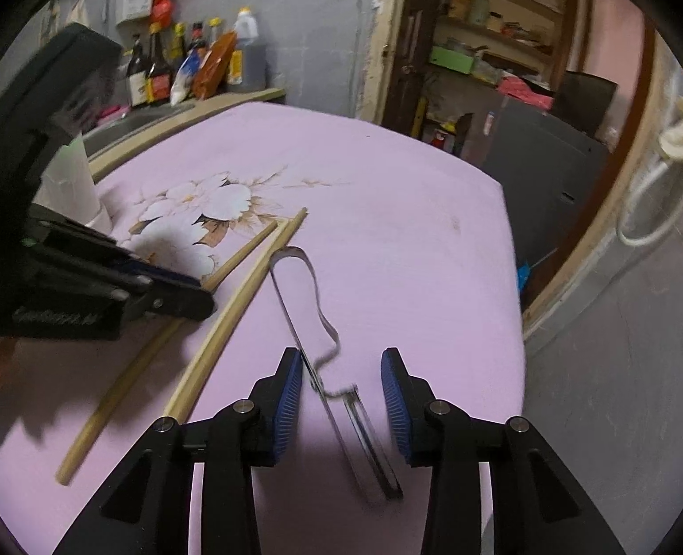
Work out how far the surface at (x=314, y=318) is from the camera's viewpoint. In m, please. ~0.145 meters
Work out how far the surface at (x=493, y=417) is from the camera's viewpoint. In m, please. ~0.112 meters
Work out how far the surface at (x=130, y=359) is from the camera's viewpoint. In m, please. ~0.112 meters
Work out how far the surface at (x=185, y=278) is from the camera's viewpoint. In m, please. ~0.138 meters
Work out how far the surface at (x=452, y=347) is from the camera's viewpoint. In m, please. ~0.140 meters
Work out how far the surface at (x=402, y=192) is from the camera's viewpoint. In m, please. ~0.246 meters
